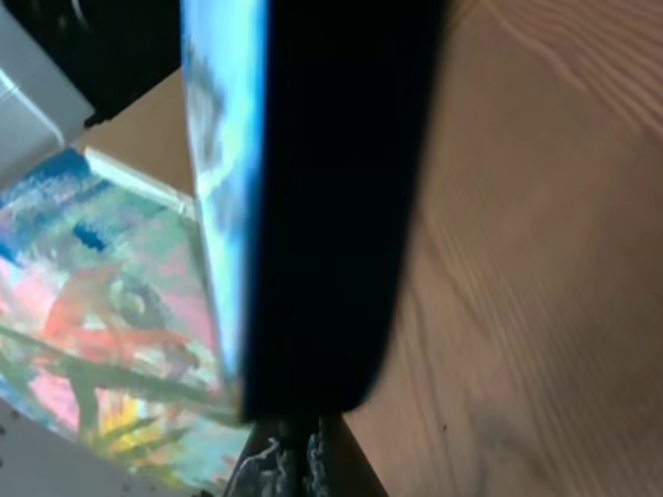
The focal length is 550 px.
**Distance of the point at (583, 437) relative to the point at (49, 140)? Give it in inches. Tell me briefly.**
roughly 13.6 inches

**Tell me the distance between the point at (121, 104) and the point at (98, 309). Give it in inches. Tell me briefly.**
roughly 33.9 inches

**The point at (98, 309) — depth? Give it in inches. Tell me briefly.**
37.9 inches from the camera.

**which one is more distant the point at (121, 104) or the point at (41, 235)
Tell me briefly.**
The point at (41, 235).

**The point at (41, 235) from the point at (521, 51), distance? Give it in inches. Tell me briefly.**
Close to 29.5 inches.

